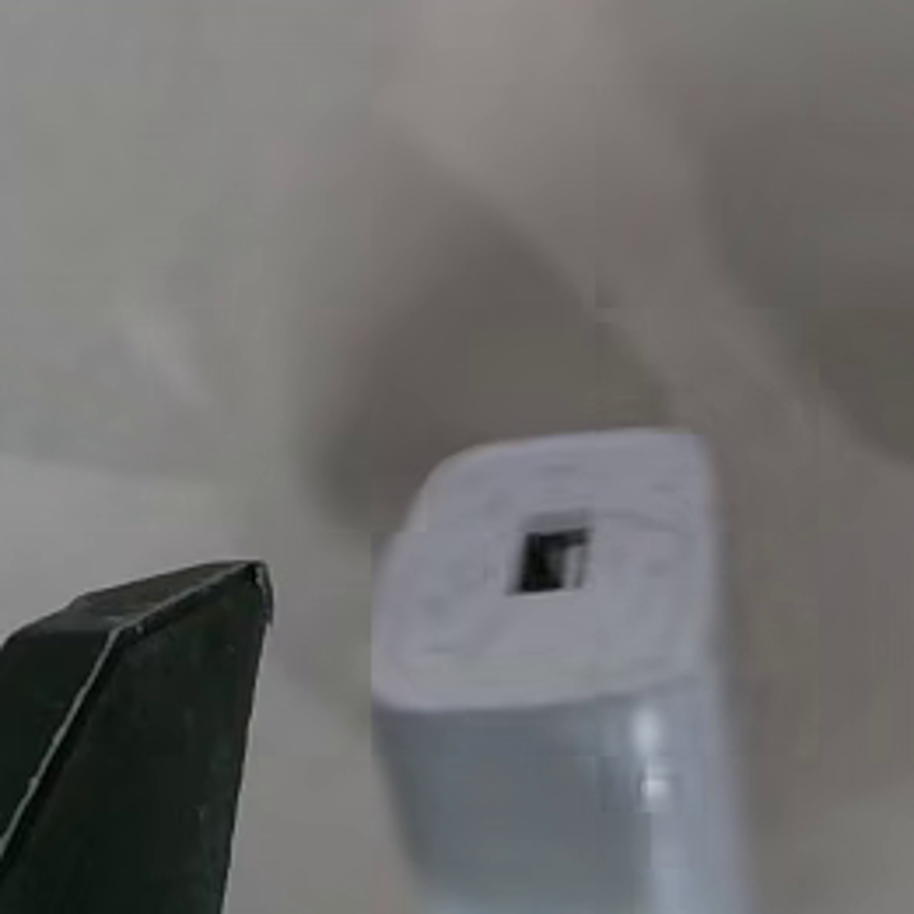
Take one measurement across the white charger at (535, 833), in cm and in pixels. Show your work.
Real span ≈ 2.3 cm
Edge pixels: (405, 846), (740, 814)
Span in pixels = √((740 - 405)² + (846 - 814)²) = 337 px
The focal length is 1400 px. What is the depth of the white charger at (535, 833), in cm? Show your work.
Depth = focal length × real span / span in pixels = 1400 × 2.3 / 337 = 9.6 cm
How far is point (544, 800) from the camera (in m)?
0.09
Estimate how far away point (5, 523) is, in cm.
11.7
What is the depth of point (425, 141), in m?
0.10
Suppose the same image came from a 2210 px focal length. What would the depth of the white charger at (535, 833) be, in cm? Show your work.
Depth = focal length × real span / span in pixels = 2210 × 2.3 / 337 = 15.1 cm
